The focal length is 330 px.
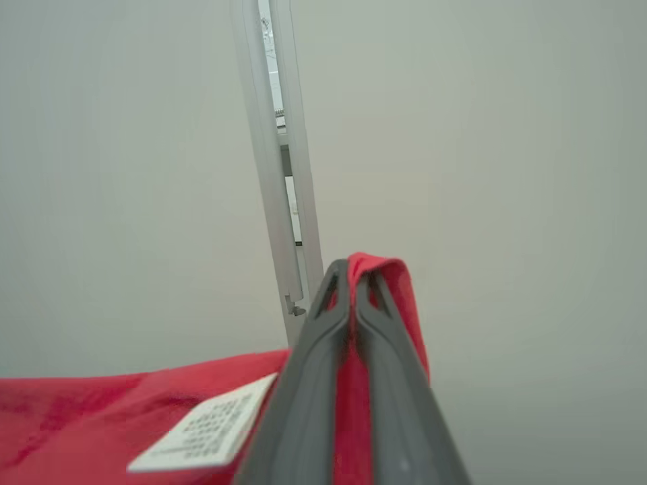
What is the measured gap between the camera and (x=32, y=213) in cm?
66.5

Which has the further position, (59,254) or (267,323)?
(59,254)

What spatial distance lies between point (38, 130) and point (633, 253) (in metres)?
0.975

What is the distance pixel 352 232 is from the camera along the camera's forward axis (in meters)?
0.502

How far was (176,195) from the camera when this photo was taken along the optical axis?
1.874 feet

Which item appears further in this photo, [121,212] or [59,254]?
[59,254]

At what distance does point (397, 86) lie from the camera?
44.3 cm

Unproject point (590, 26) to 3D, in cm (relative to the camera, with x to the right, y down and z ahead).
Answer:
(31.9, -26.0, 36.9)

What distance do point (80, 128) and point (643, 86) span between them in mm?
840

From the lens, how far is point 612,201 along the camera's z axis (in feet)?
1.309

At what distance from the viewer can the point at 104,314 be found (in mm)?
676

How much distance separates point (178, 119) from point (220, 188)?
127 millimetres

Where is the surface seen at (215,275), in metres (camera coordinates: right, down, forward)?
(-0.186, 0.058, 0.588)

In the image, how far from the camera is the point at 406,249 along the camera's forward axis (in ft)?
1.588

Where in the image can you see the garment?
(79, 417)

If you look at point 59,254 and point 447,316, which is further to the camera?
point 59,254

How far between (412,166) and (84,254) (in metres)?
0.626

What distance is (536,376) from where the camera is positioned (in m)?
0.476
